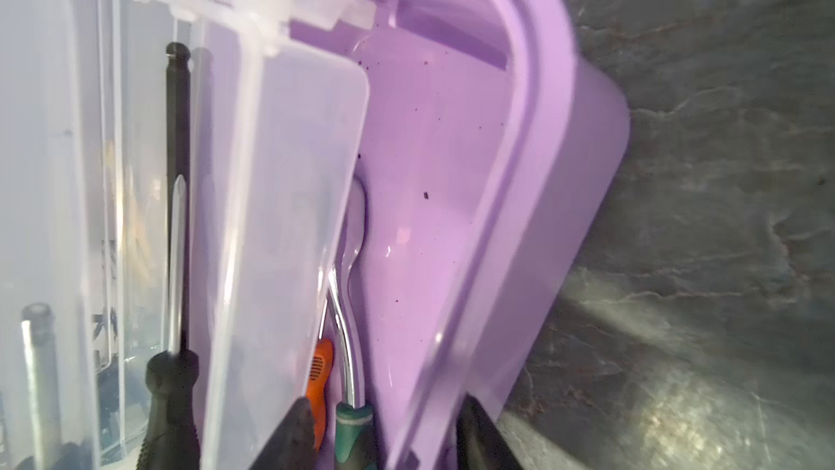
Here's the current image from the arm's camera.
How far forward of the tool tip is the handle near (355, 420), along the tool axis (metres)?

0.056 metres

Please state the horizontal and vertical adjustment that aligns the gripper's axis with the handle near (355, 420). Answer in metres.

Left 0.013 metres / down 0.076 metres

